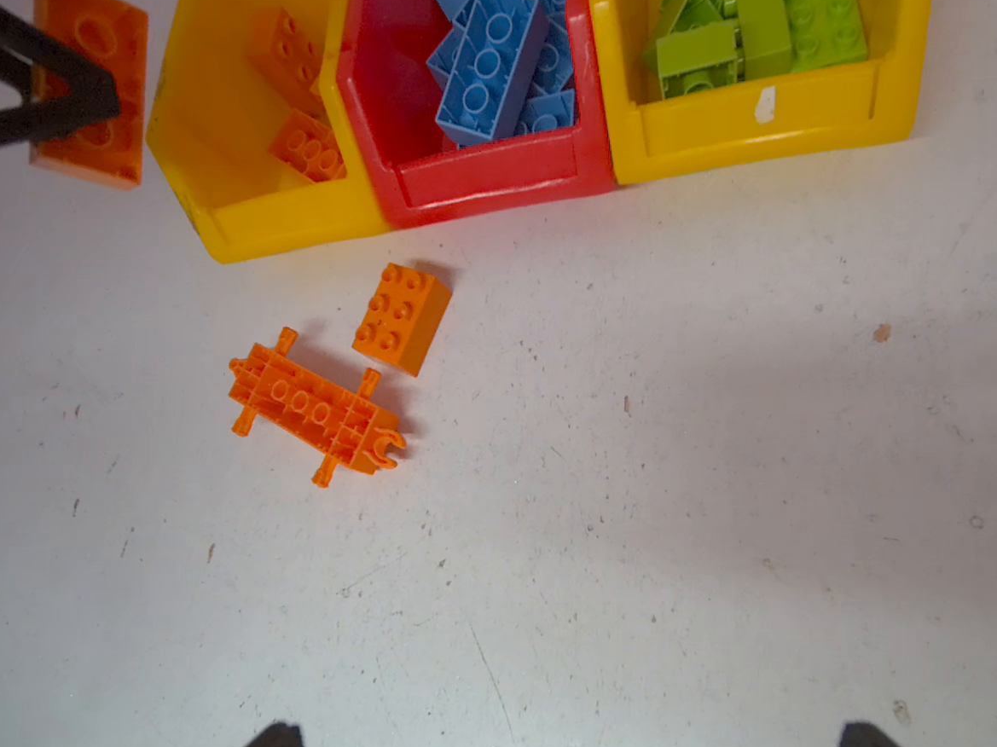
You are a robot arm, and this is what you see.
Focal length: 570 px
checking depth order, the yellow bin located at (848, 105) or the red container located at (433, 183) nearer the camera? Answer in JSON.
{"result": "yellow bin"}
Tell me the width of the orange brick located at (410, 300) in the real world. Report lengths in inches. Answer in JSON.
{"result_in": 1.5}
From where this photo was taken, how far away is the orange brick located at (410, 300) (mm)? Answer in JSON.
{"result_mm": 295}
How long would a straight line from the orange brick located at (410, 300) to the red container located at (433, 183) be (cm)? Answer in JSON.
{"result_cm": 5.5}
